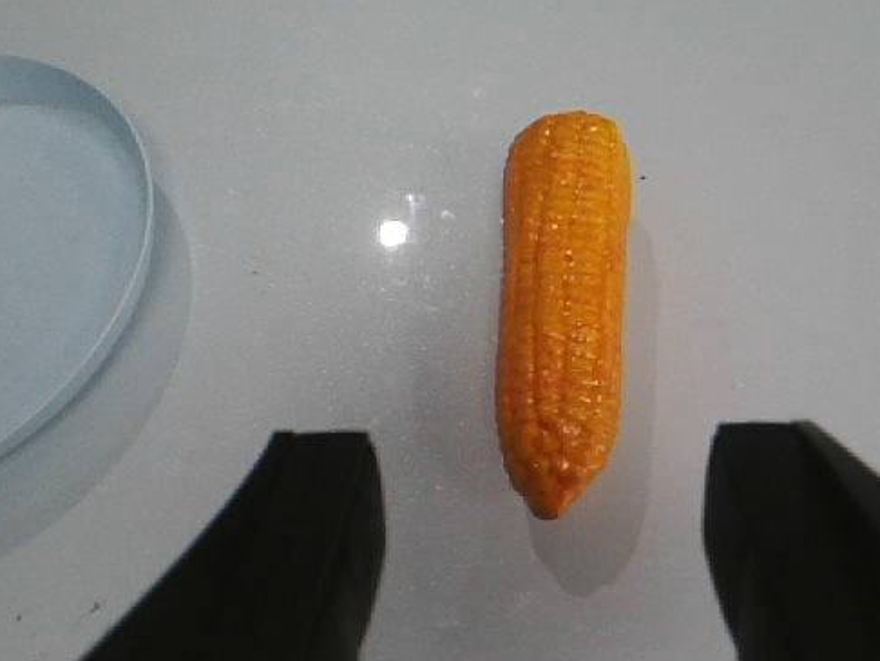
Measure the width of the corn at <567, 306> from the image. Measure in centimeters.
3.8cm

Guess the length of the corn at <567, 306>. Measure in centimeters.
13.3cm

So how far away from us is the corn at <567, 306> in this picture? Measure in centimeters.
27.1cm

